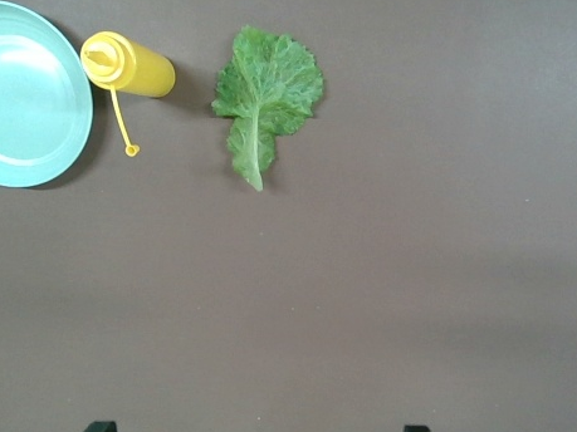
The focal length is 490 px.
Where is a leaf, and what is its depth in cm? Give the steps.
Position in the image: (270, 84)
Edge pixels: (227, 143), (297, 42)
Size in the image = sqrt((297 - 227)**2 + (143 - 42)**2) = 123 px
Actual size ~ 13.5 cm
Depth = focal length * actual size / size in the image = 490 * 13.5 / 123 = 53.8 cm
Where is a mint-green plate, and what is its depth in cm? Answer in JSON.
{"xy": [1, 87], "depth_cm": 55.6}
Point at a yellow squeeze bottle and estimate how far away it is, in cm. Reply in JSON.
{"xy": [116, 63], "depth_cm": 41.0}
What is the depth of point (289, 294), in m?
0.625
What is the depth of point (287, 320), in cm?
63.5
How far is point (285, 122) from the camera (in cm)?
56.1
